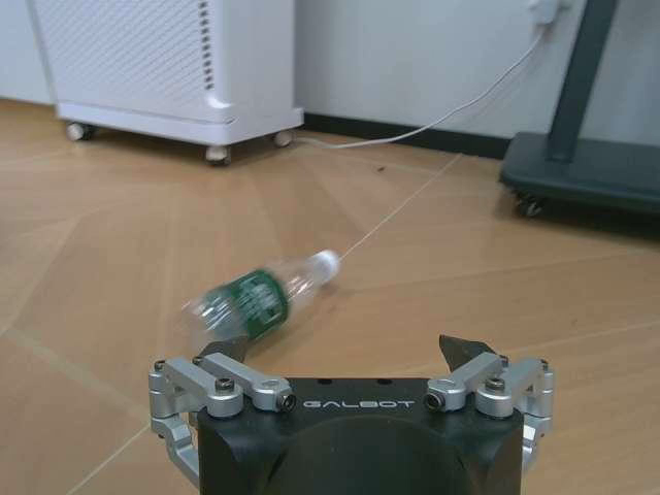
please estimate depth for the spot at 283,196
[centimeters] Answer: ~75.0 cm
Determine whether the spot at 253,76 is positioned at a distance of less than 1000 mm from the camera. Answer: yes
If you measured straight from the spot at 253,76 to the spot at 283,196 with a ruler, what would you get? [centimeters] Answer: ~30.5 cm
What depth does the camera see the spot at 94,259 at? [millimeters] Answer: ~510 mm
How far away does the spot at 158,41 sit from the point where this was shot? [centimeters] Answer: ~80.2 cm
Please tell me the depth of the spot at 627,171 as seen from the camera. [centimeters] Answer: ~65.5 cm
